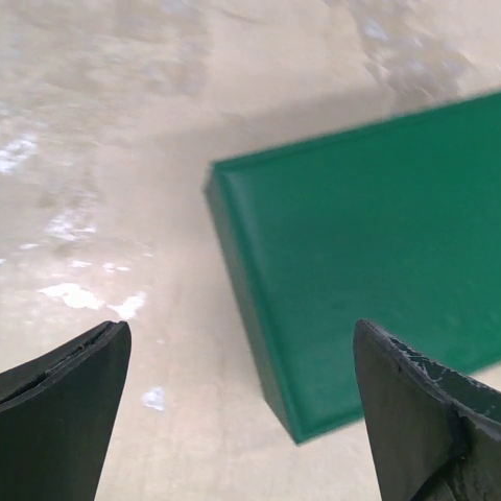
Along the approach axis only, how far from the fingertips to the green box at 396,221?
[A] 11.6cm
[B] 4.0cm
[C] 6.8cm
[D] 19.8cm
=> [A] 11.6cm
need to line the fingers up with the green box at 396,221, which way, left or right?
[A] left
[B] right
=> [B] right
